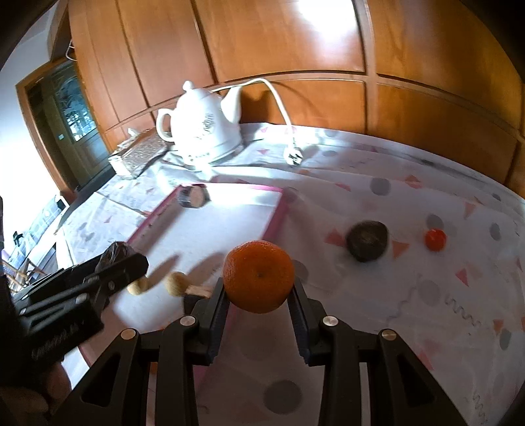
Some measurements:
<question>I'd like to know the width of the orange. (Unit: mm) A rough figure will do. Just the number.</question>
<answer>38</answer>
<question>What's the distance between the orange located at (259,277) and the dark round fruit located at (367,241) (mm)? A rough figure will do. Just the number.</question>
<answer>138</answer>
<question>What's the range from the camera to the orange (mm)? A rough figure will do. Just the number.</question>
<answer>100</answer>
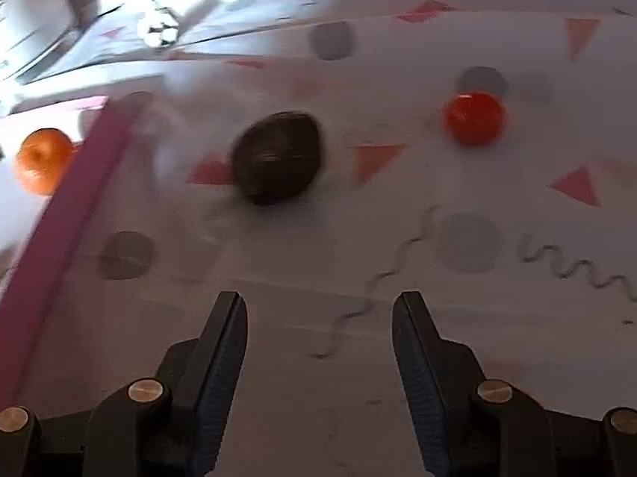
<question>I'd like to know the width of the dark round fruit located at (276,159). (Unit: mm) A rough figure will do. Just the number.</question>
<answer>45</answer>
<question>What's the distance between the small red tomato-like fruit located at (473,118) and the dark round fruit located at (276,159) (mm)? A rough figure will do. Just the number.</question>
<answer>98</answer>
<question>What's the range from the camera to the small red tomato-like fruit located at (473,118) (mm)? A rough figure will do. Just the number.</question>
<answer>215</answer>
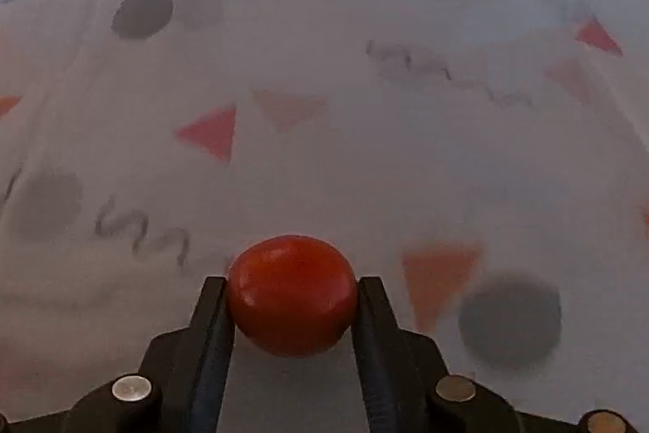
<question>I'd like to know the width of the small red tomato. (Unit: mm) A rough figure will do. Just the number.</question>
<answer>28</answer>
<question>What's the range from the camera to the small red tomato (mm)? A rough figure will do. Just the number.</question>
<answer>106</answer>
